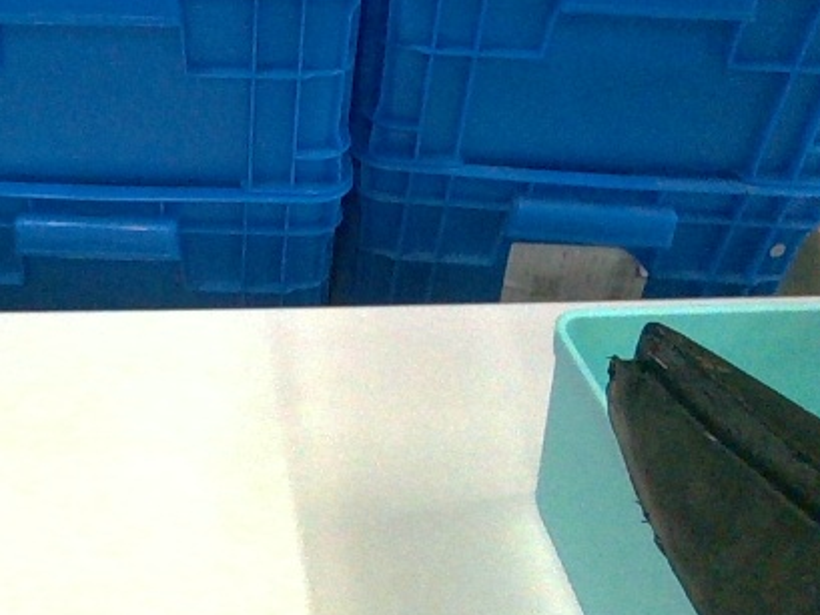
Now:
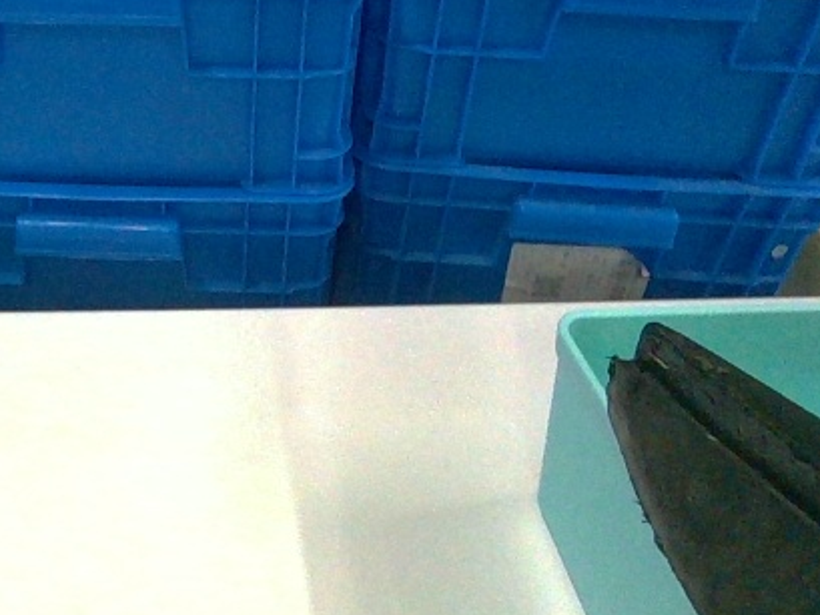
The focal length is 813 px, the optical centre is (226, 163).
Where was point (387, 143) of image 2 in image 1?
[386, 143]
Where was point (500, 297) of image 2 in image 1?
[499, 297]
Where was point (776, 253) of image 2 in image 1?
[775, 252]
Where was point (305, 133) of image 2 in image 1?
[304, 133]
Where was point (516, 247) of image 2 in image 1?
[514, 247]
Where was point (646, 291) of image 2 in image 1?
[644, 290]
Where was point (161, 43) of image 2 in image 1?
[160, 43]
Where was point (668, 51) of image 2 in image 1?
[666, 50]
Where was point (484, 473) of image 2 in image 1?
[482, 473]
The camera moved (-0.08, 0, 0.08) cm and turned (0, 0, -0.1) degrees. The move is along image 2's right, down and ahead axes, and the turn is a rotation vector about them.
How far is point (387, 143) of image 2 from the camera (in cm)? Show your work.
In image 1: (386, 143)
Lens distortion: small
With the camera's turn undone = (386, 143) rotated by (0, 0, 0.1) degrees = (386, 143)
Disparity in x = 386 − 387 = -1 px, too small to triangulate
Depth ≈ 53.0 cm
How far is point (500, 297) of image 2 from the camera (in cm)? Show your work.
In image 1: (499, 297)
Lens distortion: small
With the camera's turn undone = (499, 297) rotated by (0, 0, 0.1) degrees = (499, 297)
Disparity in x = 499 − 500 = -1 px, too small to triangulate
Depth ≈ 59.0 cm
